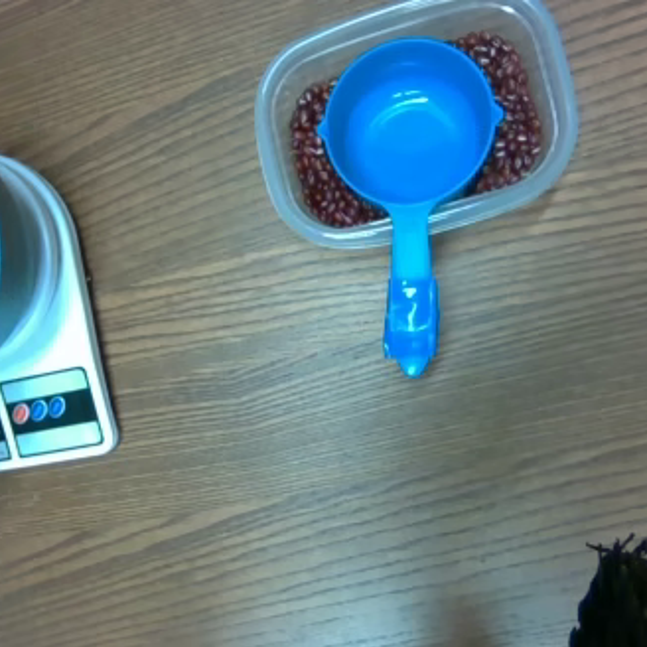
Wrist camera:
Query: Determine the displacement, expressed in the gripper frame, that brings the fingertips to the blue scoop @ (415, 115).
Result: right by 7.5 centimetres, up by 4.3 centimetres, forward by 32.1 centimetres
Query: Give the horizontal offset in the image from the fingertips to the scale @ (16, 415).
Result: left by 18.6 centimetres
Query: How far must I push the gripper forward so the fingertips line up with the scale?
Result: 31.4 centimetres
